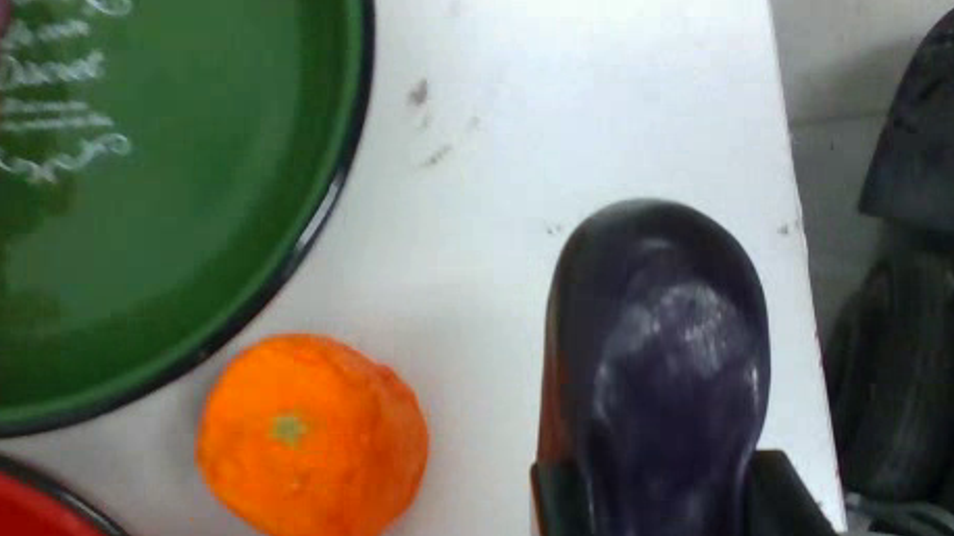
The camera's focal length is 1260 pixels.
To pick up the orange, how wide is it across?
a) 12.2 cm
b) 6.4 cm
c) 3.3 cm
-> b
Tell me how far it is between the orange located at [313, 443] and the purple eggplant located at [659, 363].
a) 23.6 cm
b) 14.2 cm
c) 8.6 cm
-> b
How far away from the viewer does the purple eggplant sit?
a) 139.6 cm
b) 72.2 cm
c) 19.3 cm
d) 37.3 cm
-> c
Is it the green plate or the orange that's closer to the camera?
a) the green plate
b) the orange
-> b
